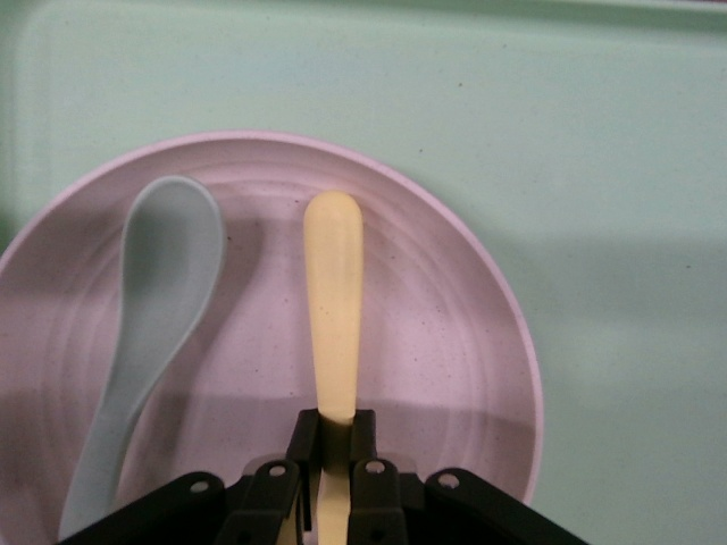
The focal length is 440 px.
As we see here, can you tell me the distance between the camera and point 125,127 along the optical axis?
164 mm

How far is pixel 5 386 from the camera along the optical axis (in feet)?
0.500

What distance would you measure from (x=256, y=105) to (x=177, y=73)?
1.24 inches

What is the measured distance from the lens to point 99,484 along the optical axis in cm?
15.2

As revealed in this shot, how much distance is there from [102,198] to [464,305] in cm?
13.1

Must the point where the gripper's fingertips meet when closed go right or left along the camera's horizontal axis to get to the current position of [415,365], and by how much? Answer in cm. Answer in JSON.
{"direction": "right", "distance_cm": 2.9}

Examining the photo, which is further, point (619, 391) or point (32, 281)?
point (619, 391)

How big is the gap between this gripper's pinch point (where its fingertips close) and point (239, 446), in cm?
4.0

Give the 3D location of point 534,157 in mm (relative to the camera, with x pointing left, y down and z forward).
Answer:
(-62, -44, 163)

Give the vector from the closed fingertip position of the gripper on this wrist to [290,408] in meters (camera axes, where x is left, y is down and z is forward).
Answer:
(0.019, -0.008, 0.005)

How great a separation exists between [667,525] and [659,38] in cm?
18.8

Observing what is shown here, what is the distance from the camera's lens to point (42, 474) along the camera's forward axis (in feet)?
0.526

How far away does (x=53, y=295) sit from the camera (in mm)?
155

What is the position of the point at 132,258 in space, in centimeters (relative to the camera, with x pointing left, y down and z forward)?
(8.1, -0.6, 15.1)

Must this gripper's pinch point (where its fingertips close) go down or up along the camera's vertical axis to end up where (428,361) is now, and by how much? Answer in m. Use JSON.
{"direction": "up", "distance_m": 0.026}

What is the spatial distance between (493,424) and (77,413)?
6.15 inches

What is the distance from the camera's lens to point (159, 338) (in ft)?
0.498

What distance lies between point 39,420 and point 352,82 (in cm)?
16.9

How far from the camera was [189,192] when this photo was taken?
0.147m

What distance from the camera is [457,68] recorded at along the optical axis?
0.160 metres

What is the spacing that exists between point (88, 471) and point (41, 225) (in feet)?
0.281

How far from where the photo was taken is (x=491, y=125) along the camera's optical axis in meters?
0.162

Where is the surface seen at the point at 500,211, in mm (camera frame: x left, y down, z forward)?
(-50, -24, 165)

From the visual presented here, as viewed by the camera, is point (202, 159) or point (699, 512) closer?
point (202, 159)
